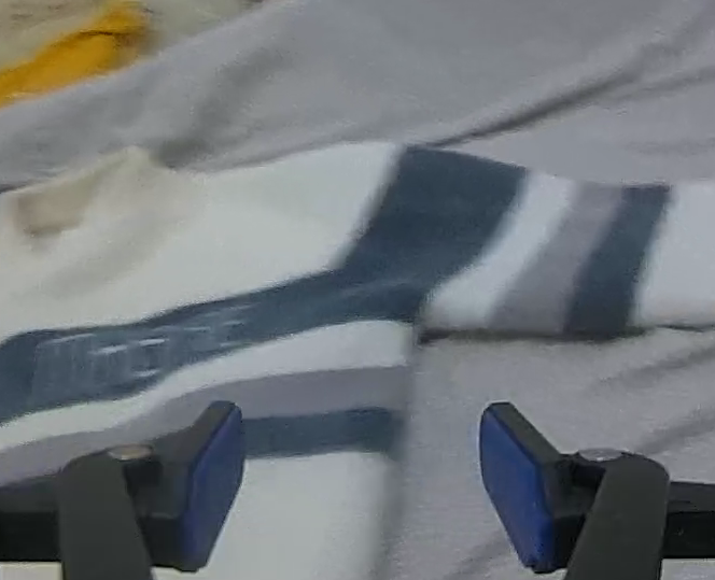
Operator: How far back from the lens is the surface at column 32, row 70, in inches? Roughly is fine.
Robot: 36 inches
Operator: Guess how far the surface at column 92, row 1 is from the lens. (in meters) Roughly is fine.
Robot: 0.95 meters
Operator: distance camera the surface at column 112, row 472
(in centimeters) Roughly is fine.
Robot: 9 centimeters
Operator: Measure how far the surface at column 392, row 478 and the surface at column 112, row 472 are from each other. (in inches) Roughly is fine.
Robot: 10 inches
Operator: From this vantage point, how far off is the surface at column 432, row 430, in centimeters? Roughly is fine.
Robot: 37 centimeters
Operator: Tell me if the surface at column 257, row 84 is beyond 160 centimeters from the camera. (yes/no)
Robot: no
